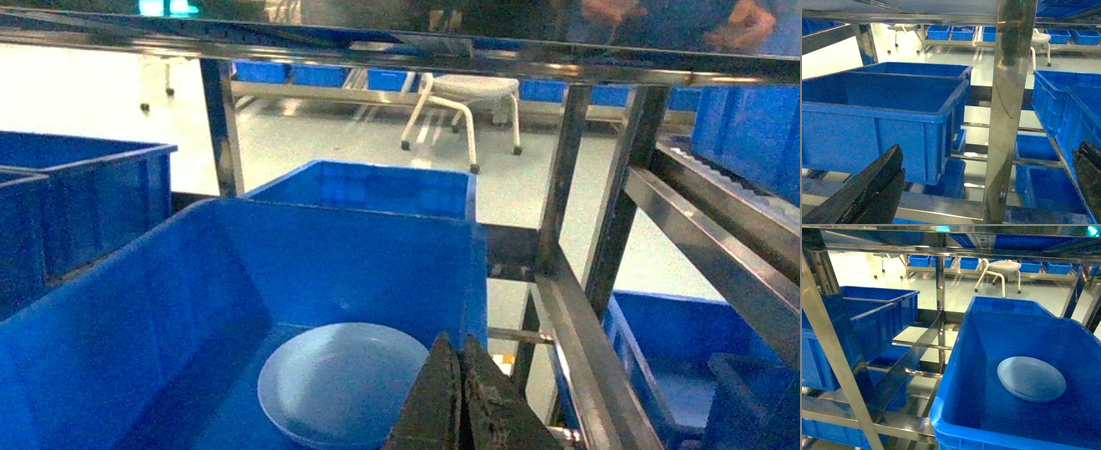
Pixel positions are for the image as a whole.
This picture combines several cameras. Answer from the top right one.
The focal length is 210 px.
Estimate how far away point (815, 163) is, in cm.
48.4
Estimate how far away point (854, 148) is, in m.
0.447
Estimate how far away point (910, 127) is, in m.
0.403
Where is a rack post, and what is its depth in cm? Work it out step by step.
Pixel: (1008, 106)
Opposite edges: (991, 96), (1021, 101)
Size in pixels = sqrt((1021 - 991)^2 + (101 - 96)^2) = 30 px
True size ≈ 3.8 cm
Distance = focal length * true size / size in pixels = 210 * 3.8 / 30 = 26.6 cm
